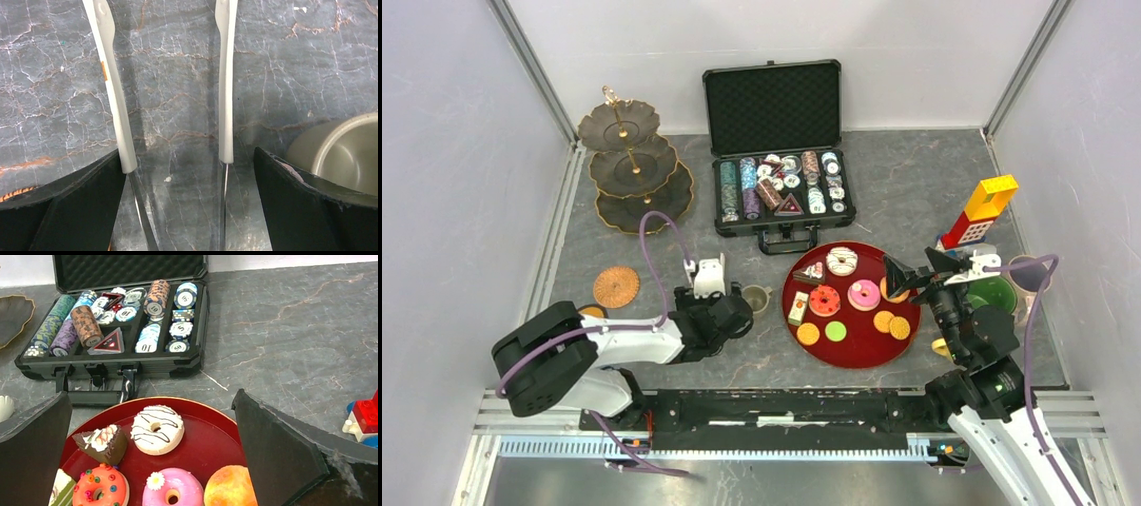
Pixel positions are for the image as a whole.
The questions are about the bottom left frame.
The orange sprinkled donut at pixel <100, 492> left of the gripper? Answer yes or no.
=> Yes.
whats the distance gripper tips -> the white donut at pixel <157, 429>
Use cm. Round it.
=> 26 centimeters in a straight line.
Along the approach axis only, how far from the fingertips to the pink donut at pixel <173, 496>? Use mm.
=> 11 millimeters forward.
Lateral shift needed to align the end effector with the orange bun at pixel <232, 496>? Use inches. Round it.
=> Probably 3 inches to the right.
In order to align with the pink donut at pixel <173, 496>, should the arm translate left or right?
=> I'm going with right.
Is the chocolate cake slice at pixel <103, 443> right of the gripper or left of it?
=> Left!
